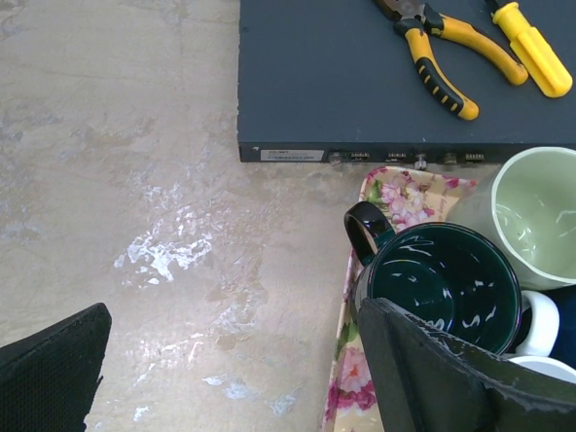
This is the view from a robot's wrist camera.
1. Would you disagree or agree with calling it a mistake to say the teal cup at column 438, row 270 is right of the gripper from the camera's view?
Disagree
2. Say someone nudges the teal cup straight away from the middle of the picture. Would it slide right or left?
Right
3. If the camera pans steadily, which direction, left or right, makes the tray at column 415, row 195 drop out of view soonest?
Left
